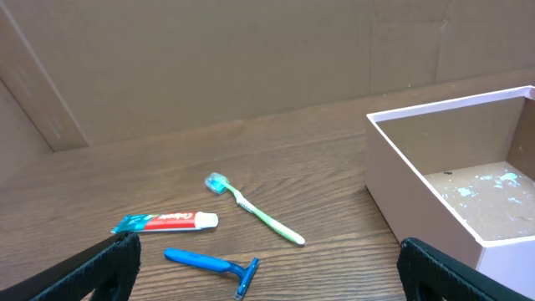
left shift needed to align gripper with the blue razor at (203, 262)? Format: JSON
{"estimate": true}
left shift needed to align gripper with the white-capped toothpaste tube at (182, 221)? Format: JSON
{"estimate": true}
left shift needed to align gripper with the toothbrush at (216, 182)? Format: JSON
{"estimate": true}
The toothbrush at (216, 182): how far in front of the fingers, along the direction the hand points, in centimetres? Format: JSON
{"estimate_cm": 27.3}
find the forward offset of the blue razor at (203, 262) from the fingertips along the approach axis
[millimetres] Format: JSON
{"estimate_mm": 132}
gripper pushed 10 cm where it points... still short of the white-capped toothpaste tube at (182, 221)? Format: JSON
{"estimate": true}
